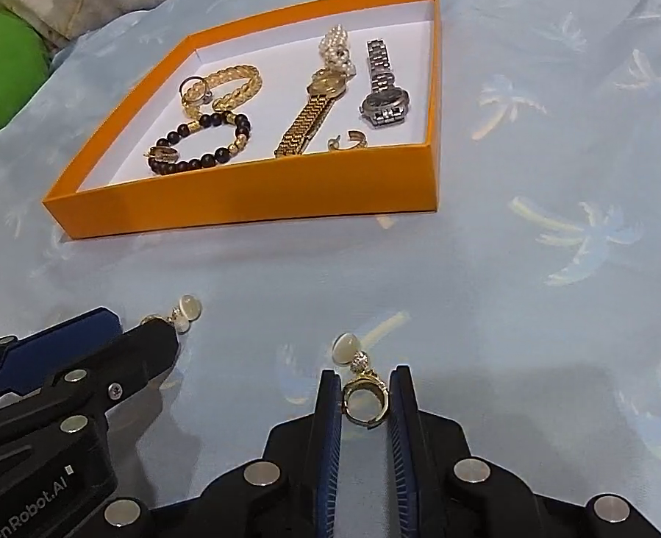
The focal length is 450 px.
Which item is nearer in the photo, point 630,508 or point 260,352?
point 630,508

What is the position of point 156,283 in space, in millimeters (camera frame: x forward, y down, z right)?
(190, 6, -76)

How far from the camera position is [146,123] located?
0.295 metres

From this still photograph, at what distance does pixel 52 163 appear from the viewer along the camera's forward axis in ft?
1.073

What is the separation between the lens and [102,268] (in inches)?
8.28

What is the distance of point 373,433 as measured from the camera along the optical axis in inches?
4.84

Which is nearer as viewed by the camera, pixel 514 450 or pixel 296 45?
pixel 514 450

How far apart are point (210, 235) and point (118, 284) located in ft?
0.168

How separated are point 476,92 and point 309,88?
95 mm

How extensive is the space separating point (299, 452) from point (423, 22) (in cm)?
30.4

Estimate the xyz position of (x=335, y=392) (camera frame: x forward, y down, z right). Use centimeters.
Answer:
(11.2, 3.1, 0.1)

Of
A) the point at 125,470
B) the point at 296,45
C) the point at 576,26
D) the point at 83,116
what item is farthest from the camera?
the point at 83,116

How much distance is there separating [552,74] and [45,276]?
0.305m

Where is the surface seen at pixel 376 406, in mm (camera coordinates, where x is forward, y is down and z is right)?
(126, 39, 13)

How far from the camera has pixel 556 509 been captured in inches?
2.70

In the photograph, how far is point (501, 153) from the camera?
0.183 m

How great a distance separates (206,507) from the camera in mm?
69

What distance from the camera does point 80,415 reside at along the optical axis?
3.47 inches

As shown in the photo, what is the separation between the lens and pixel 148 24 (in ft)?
1.495

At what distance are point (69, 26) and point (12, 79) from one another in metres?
0.119

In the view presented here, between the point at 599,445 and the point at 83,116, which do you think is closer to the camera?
the point at 599,445

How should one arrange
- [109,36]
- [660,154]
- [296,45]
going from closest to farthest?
[660,154] < [296,45] < [109,36]

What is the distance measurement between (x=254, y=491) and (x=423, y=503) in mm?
30
